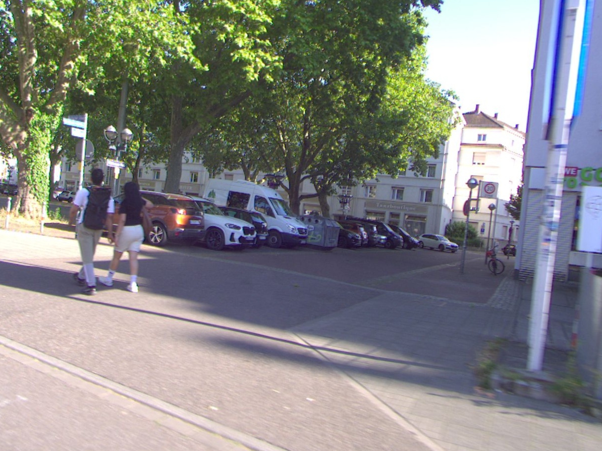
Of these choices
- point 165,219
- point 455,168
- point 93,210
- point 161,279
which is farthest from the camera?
point 455,168

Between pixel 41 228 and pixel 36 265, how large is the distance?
8290mm

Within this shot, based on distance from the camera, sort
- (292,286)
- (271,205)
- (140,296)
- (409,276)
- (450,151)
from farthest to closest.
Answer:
(450,151), (271,205), (409,276), (292,286), (140,296)

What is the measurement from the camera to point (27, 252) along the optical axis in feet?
35.5

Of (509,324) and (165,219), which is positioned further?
(165,219)

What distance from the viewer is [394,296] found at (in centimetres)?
1067

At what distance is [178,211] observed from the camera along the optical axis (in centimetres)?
1474

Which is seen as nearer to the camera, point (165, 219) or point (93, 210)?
point (93, 210)

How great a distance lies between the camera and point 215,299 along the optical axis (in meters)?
7.73

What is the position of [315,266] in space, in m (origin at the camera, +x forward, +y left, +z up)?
(15.37, -0.45, -1.25)

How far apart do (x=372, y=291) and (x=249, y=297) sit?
372 centimetres

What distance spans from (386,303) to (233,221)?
8.68m

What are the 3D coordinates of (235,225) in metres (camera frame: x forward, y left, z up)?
(16.32, 2.21, -0.02)

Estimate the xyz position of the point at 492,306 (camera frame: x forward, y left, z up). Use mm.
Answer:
(10520, -3987, -1637)

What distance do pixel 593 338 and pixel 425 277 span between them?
39.8 feet

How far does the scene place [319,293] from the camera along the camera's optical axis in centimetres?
971

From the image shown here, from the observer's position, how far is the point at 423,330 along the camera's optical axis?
6887 millimetres

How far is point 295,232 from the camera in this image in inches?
837

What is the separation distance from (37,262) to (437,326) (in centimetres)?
773

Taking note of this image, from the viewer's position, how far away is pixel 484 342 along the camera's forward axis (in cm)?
648

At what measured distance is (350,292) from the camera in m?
10.4

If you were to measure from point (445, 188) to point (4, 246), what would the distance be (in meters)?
55.3

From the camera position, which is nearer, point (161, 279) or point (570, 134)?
point (570, 134)
